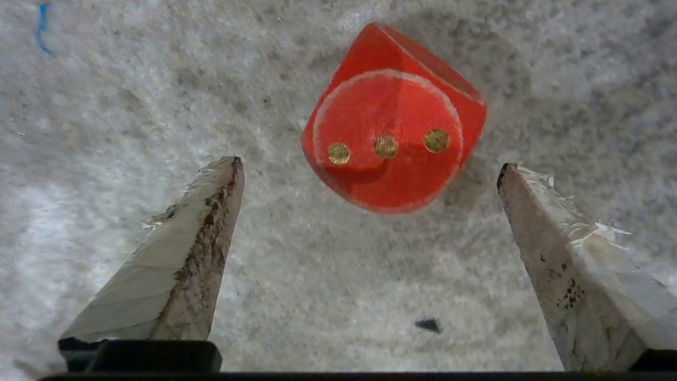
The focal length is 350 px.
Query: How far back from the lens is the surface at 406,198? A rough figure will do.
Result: The depth is 12cm.
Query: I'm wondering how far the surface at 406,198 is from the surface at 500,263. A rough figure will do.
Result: The distance is about 9cm.
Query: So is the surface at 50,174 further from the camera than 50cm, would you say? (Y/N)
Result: N
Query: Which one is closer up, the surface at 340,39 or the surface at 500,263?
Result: The nearer one is the surface at 340,39.
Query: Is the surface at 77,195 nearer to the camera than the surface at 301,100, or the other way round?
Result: The surface at 301,100.
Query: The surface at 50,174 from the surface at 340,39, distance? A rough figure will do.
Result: 20cm
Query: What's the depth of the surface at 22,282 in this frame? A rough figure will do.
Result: Approximately 28cm.
